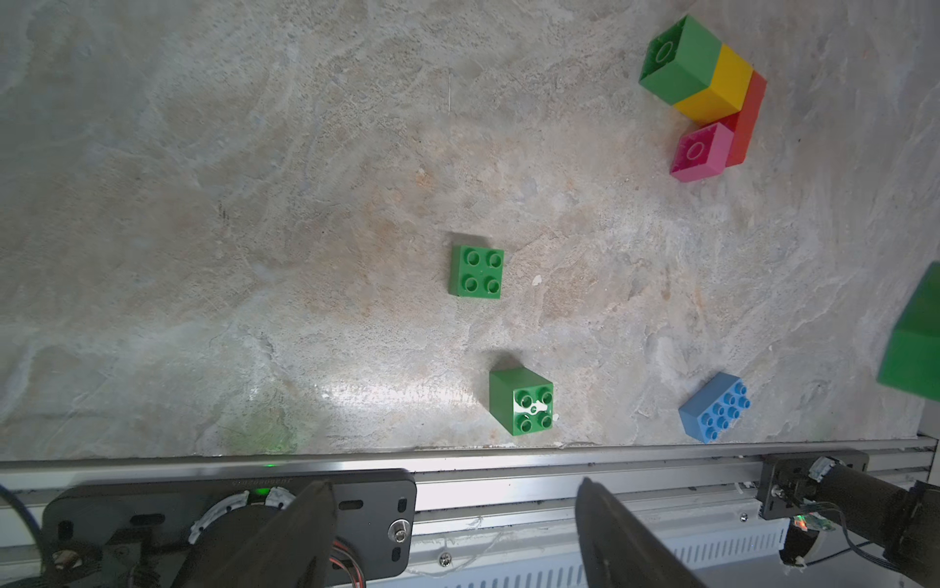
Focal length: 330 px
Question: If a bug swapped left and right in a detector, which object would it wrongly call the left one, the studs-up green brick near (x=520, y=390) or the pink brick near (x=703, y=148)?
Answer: the pink brick

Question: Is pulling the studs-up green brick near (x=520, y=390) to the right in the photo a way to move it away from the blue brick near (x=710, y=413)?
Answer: no

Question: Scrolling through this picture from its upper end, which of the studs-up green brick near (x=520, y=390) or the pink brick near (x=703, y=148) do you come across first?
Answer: the pink brick

